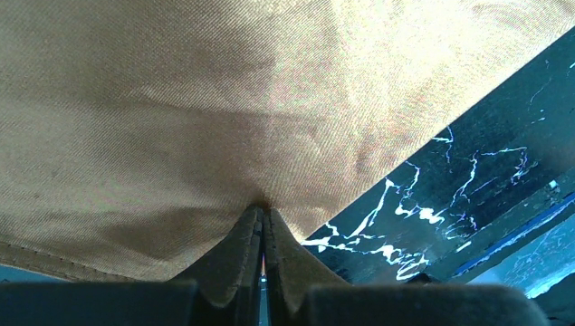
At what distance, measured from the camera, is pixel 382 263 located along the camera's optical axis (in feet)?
0.830

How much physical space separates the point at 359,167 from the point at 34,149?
10.6 centimetres

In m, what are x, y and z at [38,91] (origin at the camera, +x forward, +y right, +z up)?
(0.083, -0.055, 0.016)

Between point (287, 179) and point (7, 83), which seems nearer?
point (7, 83)

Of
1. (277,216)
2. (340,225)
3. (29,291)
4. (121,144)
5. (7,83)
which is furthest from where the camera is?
(340,225)

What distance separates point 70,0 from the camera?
0.074 metres

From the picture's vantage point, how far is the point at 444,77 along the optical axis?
5.26 inches

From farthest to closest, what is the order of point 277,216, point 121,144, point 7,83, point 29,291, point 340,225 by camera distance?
point 340,225 > point 277,216 > point 121,144 > point 7,83 > point 29,291

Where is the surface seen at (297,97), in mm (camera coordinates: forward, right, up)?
(115, 3, 19)

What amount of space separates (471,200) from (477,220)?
42 mm

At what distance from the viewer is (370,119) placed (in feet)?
0.441

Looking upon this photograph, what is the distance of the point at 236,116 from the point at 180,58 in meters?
0.025

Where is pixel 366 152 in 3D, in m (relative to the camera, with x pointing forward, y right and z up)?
(0.146, 0.029, 0.004)

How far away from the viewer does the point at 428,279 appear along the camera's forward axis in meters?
0.323

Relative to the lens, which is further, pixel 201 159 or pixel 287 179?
pixel 287 179

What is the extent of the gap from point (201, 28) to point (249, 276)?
56 mm

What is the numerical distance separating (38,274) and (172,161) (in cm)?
5.9

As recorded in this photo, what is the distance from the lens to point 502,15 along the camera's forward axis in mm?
125

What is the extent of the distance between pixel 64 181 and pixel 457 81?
0.128 meters

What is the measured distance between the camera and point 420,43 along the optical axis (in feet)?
0.395

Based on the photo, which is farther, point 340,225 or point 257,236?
point 340,225

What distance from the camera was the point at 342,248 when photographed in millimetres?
210

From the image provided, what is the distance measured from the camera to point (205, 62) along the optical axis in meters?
0.095
